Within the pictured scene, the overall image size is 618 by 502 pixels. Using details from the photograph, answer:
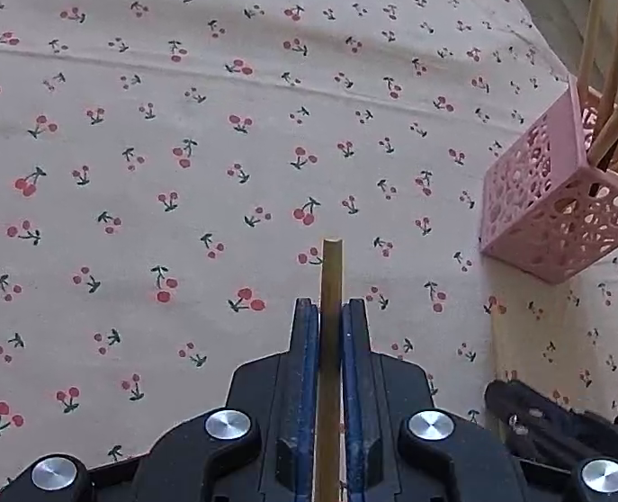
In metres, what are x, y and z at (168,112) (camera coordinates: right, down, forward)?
(-0.081, -0.078, 0.303)

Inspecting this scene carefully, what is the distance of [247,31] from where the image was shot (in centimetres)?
34.5

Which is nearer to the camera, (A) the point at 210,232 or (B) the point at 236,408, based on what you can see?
(B) the point at 236,408

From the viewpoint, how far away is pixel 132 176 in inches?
10.97

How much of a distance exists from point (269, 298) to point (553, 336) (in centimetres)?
18.5

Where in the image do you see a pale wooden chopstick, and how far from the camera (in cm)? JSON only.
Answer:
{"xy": [326, 494], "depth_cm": 12.3}

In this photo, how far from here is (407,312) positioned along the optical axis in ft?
0.988

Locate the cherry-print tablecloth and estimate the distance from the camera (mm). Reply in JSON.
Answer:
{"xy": [64, 134], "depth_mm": 275}

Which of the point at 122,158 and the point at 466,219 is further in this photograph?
the point at 466,219

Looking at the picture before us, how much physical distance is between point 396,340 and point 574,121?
153 mm

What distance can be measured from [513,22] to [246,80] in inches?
11.12

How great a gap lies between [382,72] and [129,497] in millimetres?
350

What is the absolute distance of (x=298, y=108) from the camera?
337 millimetres

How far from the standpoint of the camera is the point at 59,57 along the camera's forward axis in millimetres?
292

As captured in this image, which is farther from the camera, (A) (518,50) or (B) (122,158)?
(A) (518,50)

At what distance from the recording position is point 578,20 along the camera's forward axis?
3.411ft

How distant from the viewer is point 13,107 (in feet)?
0.883

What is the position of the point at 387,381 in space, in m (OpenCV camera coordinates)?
(0.013, 0.023, 0.093)

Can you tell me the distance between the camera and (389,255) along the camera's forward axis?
314 mm
